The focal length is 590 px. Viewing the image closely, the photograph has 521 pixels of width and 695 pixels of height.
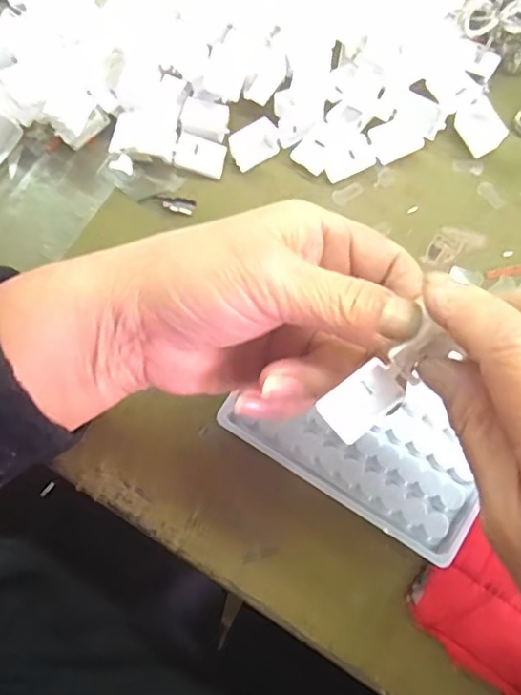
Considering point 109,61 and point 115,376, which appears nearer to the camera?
point 115,376

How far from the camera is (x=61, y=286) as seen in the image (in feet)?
0.695

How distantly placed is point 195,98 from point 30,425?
211mm

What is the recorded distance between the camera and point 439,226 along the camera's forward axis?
1.072ft

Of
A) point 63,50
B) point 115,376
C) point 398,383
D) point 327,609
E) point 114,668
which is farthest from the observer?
point 114,668

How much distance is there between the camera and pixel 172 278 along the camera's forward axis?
200 millimetres

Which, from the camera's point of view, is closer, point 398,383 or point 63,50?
point 398,383

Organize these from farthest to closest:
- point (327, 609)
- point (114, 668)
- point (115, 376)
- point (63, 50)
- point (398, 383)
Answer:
point (114, 668), point (63, 50), point (327, 609), point (115, 376), point (398, 383)

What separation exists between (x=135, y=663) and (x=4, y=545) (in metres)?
0.115

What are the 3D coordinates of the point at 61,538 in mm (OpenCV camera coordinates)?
(-131, 126, 385)

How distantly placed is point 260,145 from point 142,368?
0.170 meters

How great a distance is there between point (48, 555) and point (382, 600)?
223mm

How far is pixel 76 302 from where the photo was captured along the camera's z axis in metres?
0.210

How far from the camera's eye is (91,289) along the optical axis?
0.688ft

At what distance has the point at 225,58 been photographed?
0.326 meters

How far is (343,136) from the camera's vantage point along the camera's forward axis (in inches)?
13.16

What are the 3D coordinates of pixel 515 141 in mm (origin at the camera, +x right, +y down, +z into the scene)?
(146, -117, 338)

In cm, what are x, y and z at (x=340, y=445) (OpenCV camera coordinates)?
(4.0, 4.9, 29.2)

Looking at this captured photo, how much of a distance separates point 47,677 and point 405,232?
34.0 cm

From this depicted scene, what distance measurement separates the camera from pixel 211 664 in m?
0.375

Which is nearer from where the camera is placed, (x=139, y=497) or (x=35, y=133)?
(x=139, y=497)

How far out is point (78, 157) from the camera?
1.101 feet

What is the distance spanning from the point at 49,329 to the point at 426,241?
20.9 centimetres
